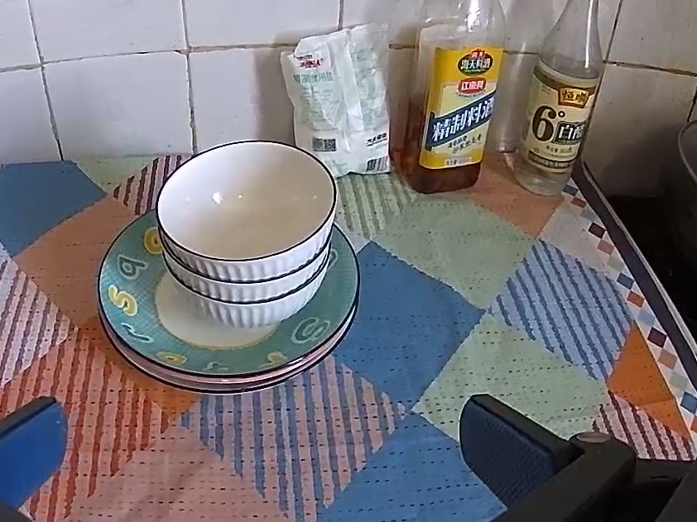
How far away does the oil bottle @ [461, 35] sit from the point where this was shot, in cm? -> Somewhere near 51.0 cm.
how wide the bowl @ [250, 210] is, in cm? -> roughly 12.0 cm
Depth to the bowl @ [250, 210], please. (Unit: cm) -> I'd estimate 42.6 cm.
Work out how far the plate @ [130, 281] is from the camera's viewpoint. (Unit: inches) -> 19.3 in, roughly.
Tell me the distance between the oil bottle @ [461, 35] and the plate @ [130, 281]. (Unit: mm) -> About 361 mm.
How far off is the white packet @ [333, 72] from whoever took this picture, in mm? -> 573 mm or so.
